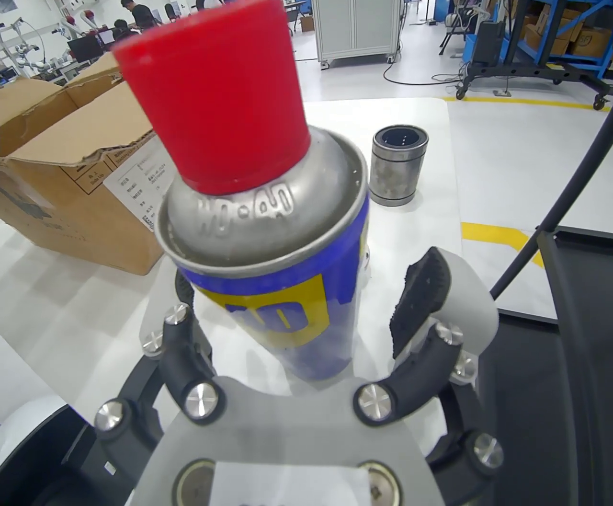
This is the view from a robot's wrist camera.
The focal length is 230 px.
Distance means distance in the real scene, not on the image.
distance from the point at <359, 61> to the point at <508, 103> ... 2131 millimeters
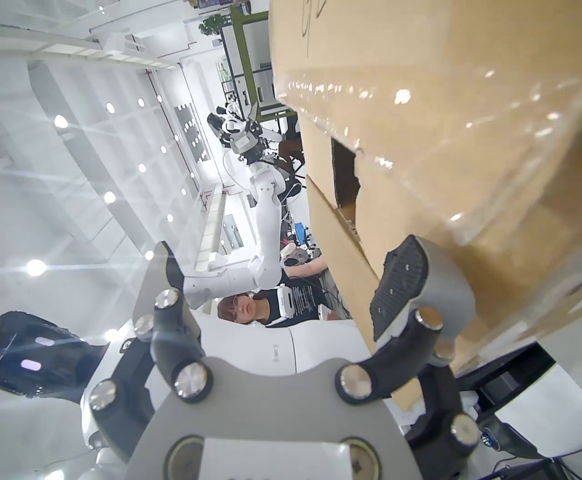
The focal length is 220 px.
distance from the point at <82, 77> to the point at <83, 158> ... 1716 millimeters
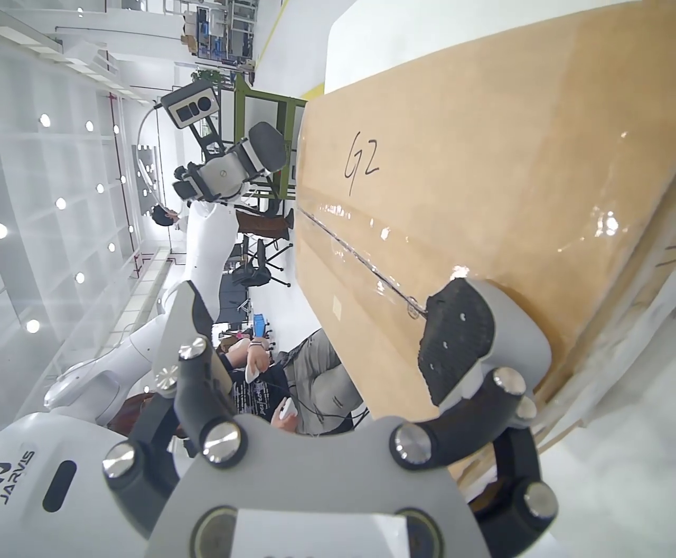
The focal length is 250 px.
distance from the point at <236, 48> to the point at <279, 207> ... 3490 millimeters
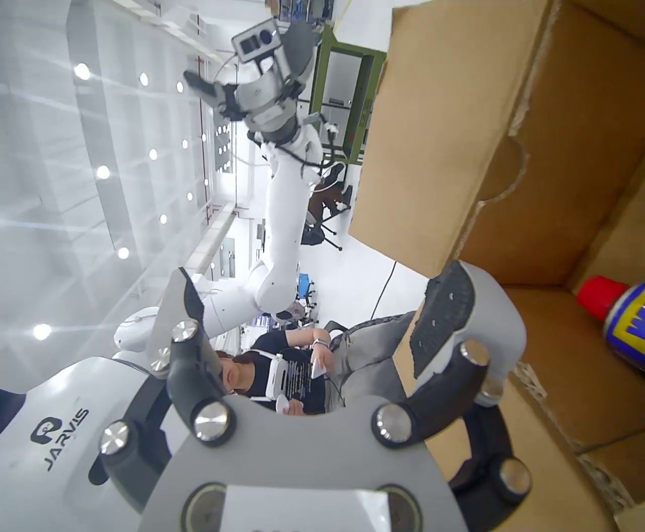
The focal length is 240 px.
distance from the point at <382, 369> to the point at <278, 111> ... 841 millimeters
